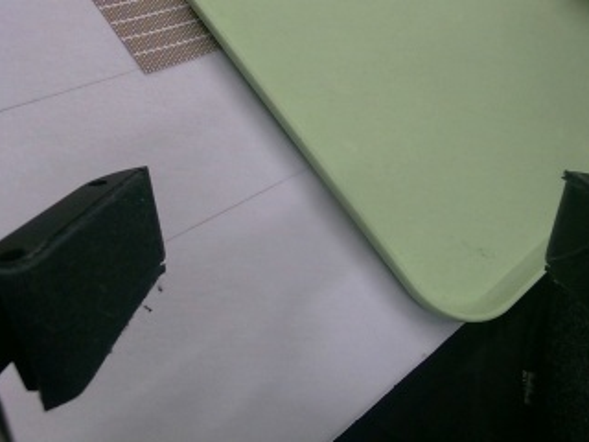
### Where in the image do you see the tray, and how far from the camera (in millimetres)?
[451, 166], 220 millimeters

### Can the camera see the white counter sheet right now?
Yes.

